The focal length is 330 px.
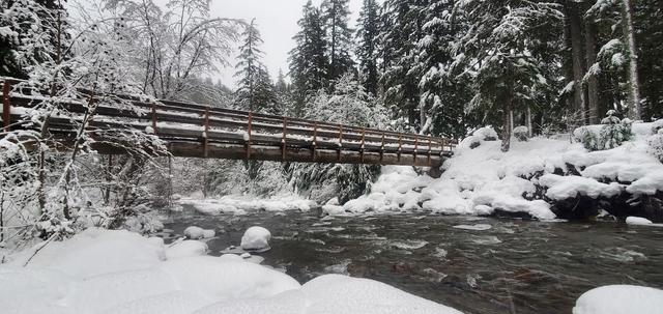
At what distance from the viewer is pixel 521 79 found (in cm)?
1554

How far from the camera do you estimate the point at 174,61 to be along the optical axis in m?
11.9

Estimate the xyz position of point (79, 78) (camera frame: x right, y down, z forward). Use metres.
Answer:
(-3.69, -1.15, 4.76)

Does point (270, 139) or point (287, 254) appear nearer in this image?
point (287, 254)

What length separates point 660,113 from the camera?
16.8 metres

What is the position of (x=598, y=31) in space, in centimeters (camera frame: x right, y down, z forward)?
(1278, -600, 1559)

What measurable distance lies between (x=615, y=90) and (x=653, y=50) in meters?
2.20

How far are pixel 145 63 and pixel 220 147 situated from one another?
15.5 ft

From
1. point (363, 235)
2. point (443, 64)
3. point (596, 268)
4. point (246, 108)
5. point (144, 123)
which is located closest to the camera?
point (596, 268)

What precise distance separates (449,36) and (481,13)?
3815mm

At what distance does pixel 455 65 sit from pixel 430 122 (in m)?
4.54

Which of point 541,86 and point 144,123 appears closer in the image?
point 144,123

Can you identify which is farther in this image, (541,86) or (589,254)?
(541,86)

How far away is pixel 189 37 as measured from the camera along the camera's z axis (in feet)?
40.0

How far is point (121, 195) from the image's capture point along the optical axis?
32.9 ft

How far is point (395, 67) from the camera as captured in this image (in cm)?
2414

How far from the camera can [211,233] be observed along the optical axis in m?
11.2

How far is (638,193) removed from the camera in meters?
10.3

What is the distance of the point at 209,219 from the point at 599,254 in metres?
14.4

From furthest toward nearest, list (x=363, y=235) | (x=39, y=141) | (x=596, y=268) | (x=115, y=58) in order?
(x=363, y=235) → (x=596, y=268) → (x=115, y=58) → (x=39, y=141)

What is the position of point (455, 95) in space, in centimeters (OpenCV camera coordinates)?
(795, -393, 2091)

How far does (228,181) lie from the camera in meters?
29.2

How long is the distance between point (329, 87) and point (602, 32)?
1780 cm
